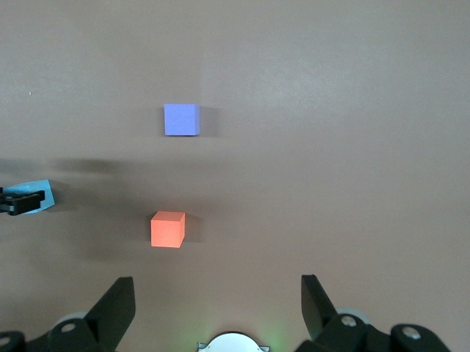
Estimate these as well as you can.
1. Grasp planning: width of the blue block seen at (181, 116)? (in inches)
around 2.6 in
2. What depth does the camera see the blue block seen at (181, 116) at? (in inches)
around 21.8 in
